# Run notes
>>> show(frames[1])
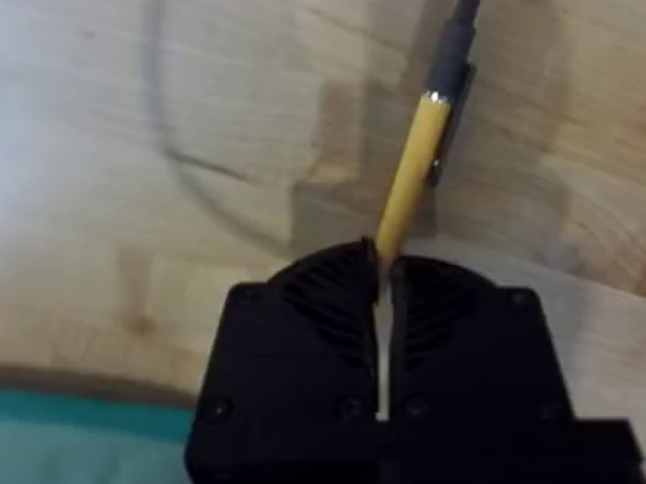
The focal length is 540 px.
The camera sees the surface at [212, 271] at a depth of 23.0 cm.
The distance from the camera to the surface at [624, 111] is 18.5 cm.
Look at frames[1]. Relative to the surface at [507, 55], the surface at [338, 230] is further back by 3.7 cm.
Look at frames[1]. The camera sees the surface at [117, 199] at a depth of 21.8 cm.
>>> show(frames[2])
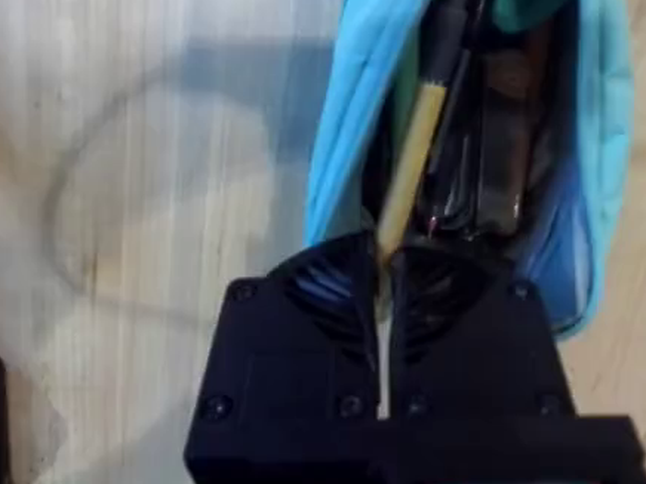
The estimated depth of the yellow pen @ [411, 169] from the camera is 17.3 cm.
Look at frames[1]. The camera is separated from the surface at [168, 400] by 26.6 cm.
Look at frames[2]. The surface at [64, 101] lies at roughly 26.9 cm from the camera.
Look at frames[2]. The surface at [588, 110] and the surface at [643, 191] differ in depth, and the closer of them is the surface at [588, 110].
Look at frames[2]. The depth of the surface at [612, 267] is 28.8 cm.
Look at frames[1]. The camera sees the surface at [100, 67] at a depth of 19.4 cm.
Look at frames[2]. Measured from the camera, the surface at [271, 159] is 27.4 cm away.
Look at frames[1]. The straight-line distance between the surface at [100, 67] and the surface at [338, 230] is 10.2 cm.
